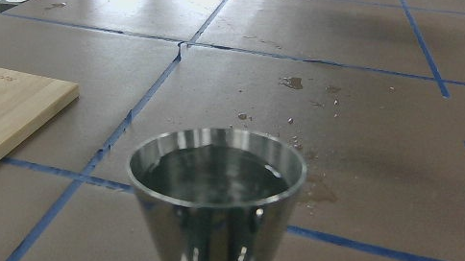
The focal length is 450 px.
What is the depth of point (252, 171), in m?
0.145
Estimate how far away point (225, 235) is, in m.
0.114
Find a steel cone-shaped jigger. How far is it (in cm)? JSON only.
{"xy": [216, 191], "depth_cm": 14.5}
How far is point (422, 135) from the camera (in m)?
0.545
